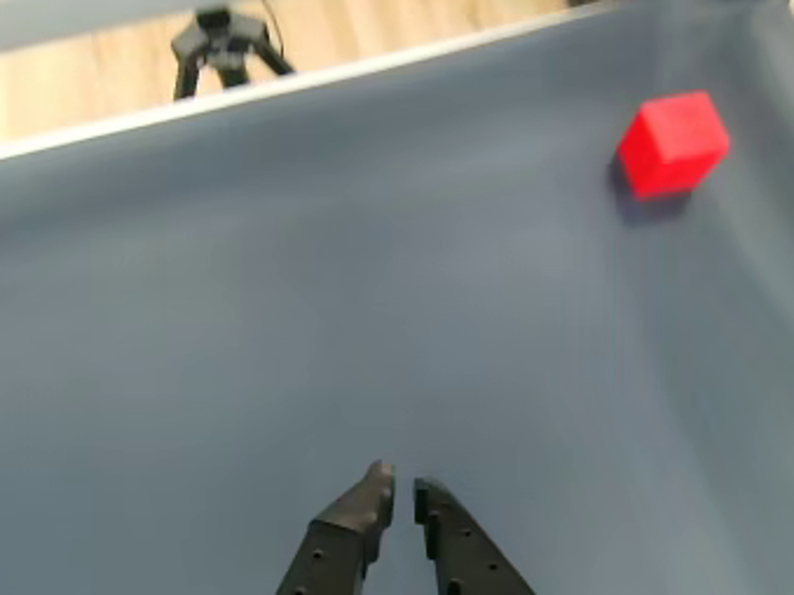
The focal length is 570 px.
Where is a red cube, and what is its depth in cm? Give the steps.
Location: (673, 144)
Opposite edges: (657, 100), (687, 191)
Apparent span = √((687 − 657)² + (191 − 100)²) = 96 px
Physical span ≈ 4.4 cm
Distance = focal length × physical span / apparent span = 570 × 4.4 / 96 = 26.1 cm
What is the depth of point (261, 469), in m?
0.244
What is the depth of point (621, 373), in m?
0.249
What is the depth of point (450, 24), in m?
1.154
